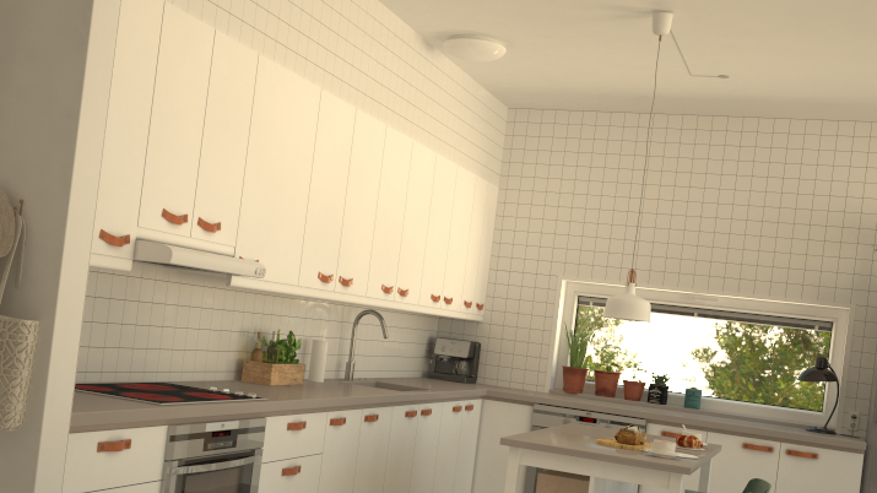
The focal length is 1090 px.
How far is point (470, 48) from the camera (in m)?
6.002
